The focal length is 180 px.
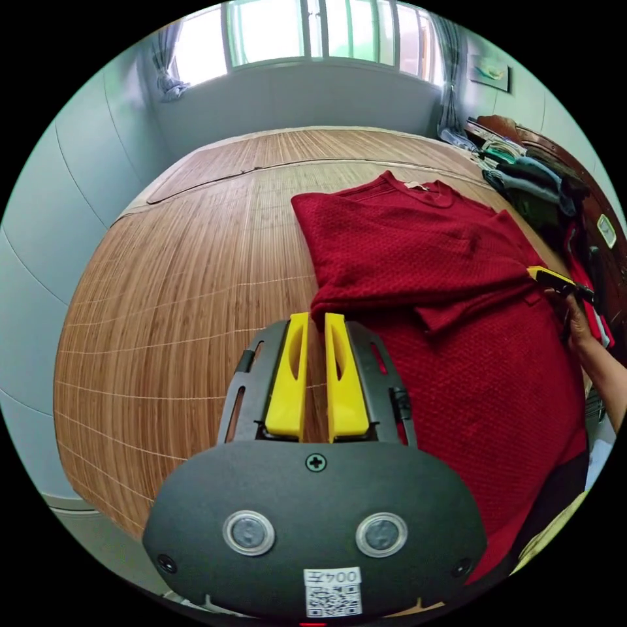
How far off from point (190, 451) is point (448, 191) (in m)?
0.661

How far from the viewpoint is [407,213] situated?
249 mm

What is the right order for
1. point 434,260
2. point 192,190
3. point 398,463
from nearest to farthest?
point 398,463
point 434,260
point 192,190

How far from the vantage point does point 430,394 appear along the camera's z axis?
149 millimetres

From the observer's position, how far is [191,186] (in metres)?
0.387

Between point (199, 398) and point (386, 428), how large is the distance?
7.18 inches

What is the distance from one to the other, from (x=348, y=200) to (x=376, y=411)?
0.976 ft

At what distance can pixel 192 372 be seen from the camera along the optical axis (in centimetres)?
17.1

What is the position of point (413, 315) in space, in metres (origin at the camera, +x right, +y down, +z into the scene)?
(0.107, -0.004, 0.183)

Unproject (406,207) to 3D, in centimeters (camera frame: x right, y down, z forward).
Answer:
(15.2, -18.7, 25.3)

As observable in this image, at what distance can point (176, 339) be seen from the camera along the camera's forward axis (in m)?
0.188

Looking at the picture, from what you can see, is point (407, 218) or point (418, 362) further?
point (407, 218)

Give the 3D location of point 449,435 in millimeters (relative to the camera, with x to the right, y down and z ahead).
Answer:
(132, 115, 129)

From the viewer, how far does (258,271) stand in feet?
0.743

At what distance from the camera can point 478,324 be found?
174mm

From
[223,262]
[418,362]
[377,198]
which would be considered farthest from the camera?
[377,198]

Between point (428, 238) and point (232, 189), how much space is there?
1.377 ft

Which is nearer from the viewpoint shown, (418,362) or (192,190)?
(418,362)

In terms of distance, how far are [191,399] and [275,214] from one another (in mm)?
298

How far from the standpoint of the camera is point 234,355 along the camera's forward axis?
17.9 cm

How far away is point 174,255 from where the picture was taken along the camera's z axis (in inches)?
10.00

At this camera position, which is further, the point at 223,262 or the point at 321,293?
the point at 223,262

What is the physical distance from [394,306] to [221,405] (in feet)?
0.662
